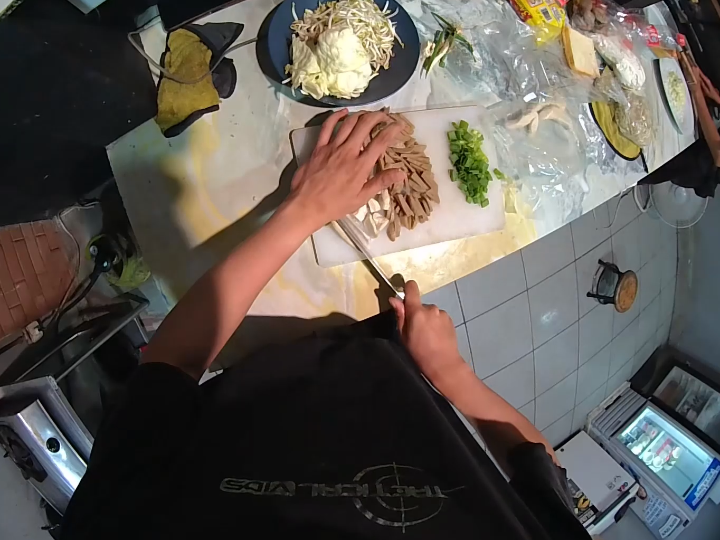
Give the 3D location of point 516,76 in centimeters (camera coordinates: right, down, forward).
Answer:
(25.8, -29.6, 40.4)

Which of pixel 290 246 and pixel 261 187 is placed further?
pixel 261 187

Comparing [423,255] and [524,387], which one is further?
[524,387]

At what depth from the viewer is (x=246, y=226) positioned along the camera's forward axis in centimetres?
42.2

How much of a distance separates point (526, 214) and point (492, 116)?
6.59 inches

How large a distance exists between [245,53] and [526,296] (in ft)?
5.418

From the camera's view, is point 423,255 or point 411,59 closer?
point 411,59

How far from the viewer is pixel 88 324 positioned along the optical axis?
109.7cm

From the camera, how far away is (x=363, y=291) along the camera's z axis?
468mm

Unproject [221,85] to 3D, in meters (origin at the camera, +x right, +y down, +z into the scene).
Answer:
(-0.179, -0.248, 0.356)

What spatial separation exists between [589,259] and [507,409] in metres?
1.687

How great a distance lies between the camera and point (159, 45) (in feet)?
1.076

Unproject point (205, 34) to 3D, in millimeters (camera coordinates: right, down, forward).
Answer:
(-203, -328, 325)

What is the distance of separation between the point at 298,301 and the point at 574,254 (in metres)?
1.713

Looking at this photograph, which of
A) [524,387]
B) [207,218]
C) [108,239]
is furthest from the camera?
[524,387]

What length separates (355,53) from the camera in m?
0.323

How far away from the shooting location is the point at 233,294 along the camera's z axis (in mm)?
321

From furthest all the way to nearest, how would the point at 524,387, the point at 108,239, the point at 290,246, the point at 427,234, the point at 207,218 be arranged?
1. the point at 524,387
2. the point at 108,239
3. the point at 427,234
4. the point at 207,218
5. the point at 290,246

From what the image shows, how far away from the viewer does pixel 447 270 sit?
1.582ft

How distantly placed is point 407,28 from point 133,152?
425 millimetres

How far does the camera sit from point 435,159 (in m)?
0.429

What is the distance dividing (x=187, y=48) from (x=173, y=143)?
0.455ft

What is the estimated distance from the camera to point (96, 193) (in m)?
0.969
